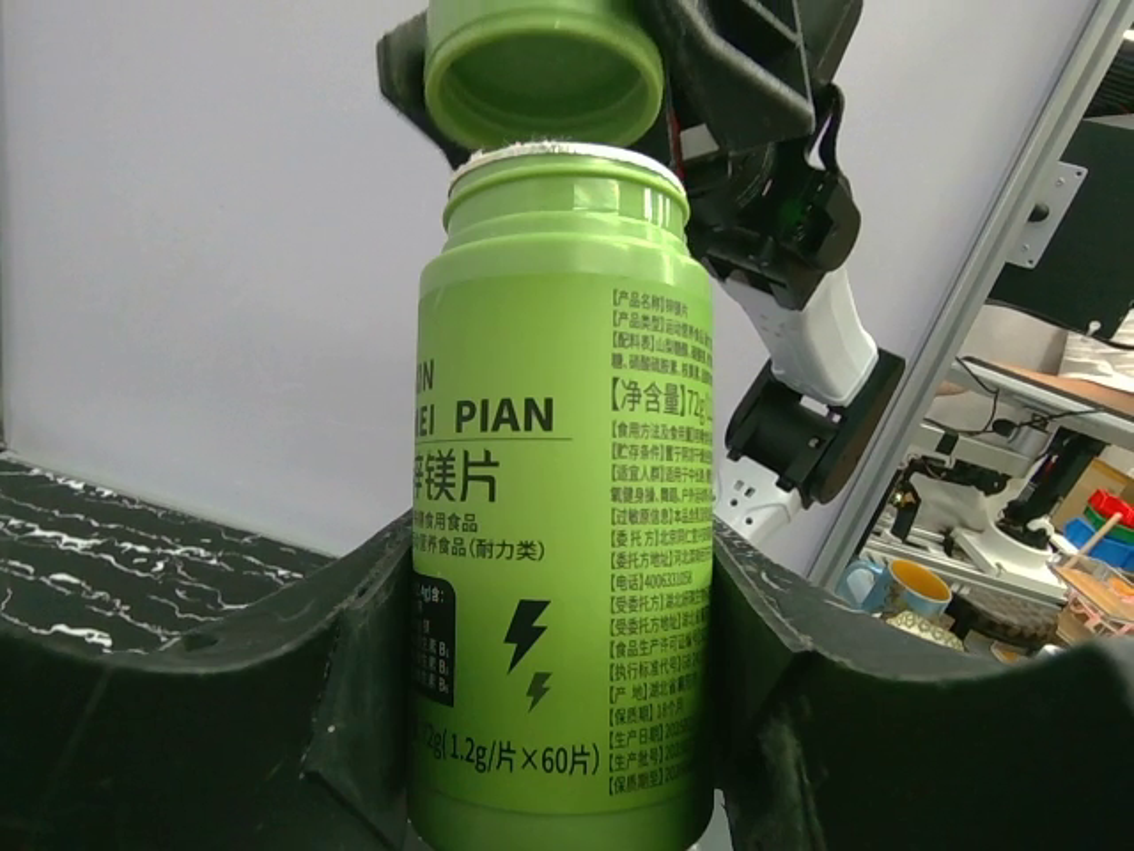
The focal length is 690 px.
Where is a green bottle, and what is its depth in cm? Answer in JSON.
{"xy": [564, 417], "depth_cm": 9.4}
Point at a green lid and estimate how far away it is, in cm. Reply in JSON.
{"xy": [518, 70], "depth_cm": 13.8}
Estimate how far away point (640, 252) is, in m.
0.099
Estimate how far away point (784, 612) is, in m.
0.088
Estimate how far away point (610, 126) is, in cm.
15.2
